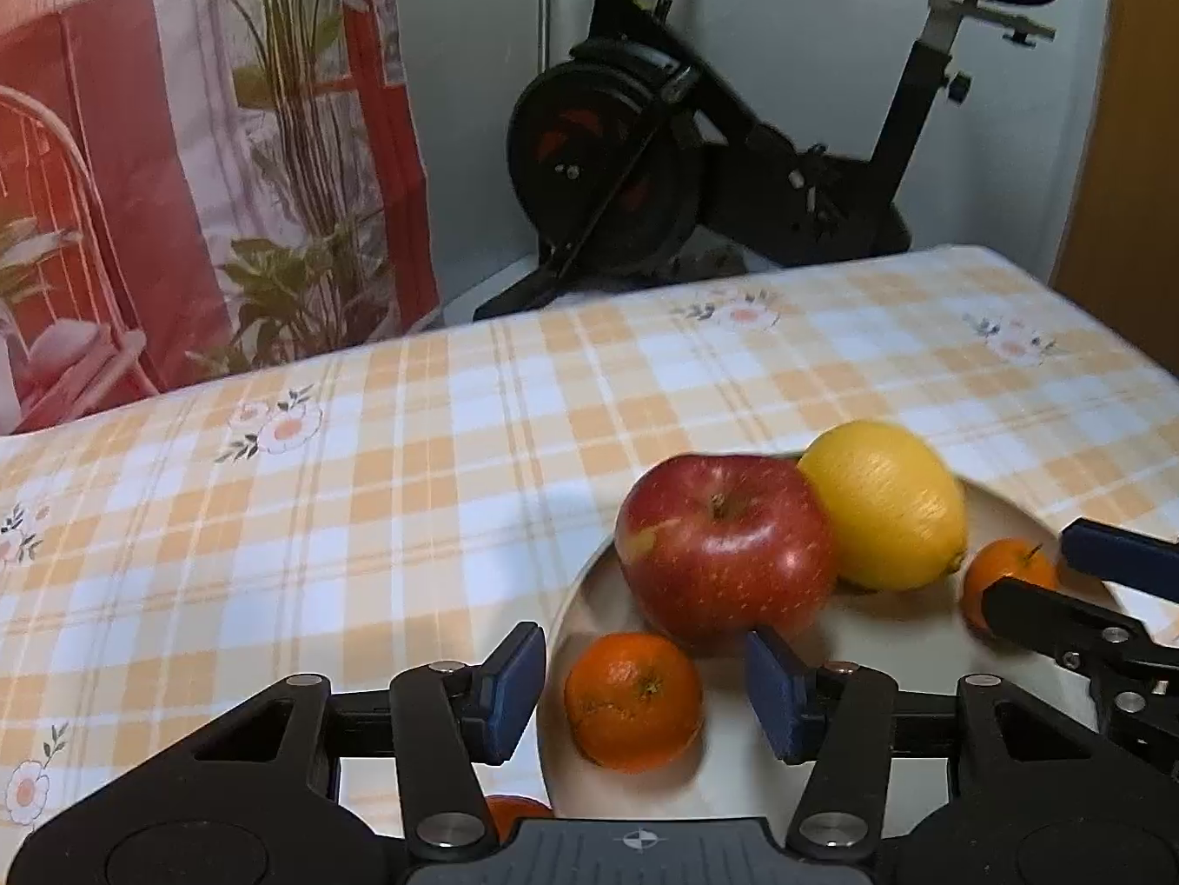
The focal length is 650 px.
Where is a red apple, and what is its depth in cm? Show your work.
Location: (725, 545)
Endpoints: (618, 557), (831, 534)
Size in pixels = √((831 − 618)² + (557 − 534)²) = 214 px
True size ≈ 6.0 cm
Distance = focal length × true size / size in pixels = 650 × 6.0 / 214 = 18.2 cm
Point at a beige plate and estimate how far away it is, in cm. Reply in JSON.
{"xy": [917, 639], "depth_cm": 20.4}
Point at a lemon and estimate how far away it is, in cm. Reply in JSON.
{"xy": [889, 494], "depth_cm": 19.1}
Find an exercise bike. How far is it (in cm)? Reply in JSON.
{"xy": [613, 172], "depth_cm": 115.1}
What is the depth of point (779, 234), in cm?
109.7
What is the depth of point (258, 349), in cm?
66.8
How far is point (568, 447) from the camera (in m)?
0.289
